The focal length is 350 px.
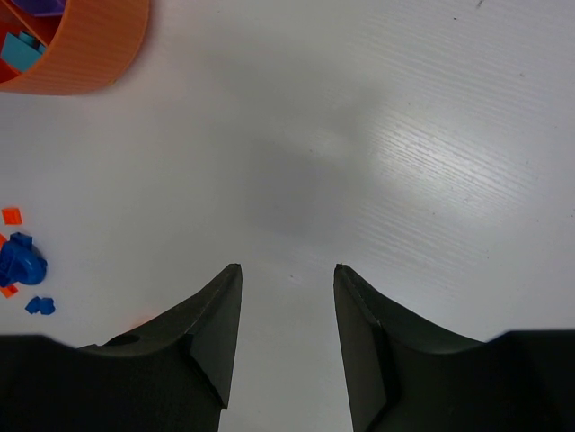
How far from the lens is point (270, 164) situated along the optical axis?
287 millimetres

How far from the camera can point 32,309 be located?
36.1 centimetres

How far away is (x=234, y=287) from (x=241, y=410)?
0.950ft

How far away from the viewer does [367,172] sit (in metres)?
0.275

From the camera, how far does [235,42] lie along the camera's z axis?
10.50 inches

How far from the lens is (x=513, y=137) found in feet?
0.827

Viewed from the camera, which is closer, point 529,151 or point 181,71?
point 529,151

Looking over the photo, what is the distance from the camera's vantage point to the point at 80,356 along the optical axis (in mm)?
40

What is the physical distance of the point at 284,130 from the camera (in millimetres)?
278

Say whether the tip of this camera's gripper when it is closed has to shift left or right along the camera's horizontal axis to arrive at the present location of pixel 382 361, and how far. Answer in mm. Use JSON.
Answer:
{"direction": "right", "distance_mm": 21}

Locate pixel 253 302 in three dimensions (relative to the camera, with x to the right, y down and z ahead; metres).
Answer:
(-0.037, 0.075, 0.322)

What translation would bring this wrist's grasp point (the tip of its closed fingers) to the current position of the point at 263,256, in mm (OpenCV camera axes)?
(-24, 9, 160)

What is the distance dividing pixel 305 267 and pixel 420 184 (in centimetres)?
11.7

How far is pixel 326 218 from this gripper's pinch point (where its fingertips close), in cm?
14.6

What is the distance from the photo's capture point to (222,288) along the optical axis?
112 millimetres

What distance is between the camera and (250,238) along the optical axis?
1.006 ft

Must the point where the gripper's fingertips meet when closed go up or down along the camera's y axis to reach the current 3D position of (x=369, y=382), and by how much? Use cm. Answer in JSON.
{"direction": "down", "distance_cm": 1.8}

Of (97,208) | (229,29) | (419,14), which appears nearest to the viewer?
(419,14)

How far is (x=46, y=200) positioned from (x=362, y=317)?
352mm

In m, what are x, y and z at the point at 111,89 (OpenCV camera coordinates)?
(-0.152, -0.109, 0.293)

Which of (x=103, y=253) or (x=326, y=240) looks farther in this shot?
(x=103, y=253)

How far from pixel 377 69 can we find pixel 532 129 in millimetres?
118

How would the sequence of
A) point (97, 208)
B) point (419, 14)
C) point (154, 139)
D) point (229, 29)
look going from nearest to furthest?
1. point (419, 14)
2. point (229, 29)
3. point (154, 139)
4. point (97, 208)

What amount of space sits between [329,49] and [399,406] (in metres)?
0.250

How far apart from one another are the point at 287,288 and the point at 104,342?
0.688ft

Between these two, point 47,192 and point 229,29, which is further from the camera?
point 47,192

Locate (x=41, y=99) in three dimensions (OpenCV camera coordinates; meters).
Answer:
(-0.221, -0.106, 0.306)
